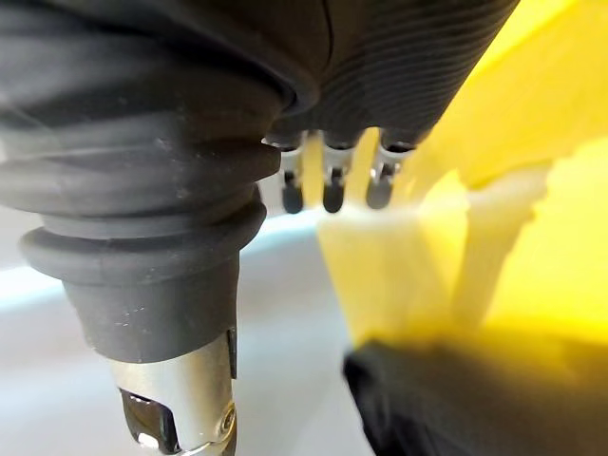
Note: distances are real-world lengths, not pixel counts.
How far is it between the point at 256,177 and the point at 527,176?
0.195 meters

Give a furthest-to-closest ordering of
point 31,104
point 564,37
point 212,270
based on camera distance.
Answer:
1. point 564,37
2. point 212,270
3. point 31,104

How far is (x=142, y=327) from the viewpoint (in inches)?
2.47

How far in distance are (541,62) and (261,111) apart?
0.675ft

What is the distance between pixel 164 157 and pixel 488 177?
0.722ft

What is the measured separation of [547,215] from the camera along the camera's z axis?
0.557 feet

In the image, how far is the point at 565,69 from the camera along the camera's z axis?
0.155 m

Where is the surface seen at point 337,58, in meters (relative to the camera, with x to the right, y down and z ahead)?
(0.009, -0.039, 0.060)

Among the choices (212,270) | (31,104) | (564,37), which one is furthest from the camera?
(564,37)

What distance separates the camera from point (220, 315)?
0.240 ft

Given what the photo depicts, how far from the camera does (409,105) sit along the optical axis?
81 millimetres

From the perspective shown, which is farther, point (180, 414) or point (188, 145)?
point (180, 414)

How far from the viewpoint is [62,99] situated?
0.115 feet

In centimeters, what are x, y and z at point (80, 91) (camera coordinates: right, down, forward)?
(-2.7, -1.8, 3.5)

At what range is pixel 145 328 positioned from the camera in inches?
2.48

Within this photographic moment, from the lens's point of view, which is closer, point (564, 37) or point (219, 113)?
point (219, 113)

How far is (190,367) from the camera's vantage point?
73 mm

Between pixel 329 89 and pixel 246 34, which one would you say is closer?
pixel 246 34

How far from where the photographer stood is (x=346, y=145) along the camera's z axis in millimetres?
115

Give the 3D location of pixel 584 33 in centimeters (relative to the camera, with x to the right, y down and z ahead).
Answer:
(15.5, -11.2, 14.6)
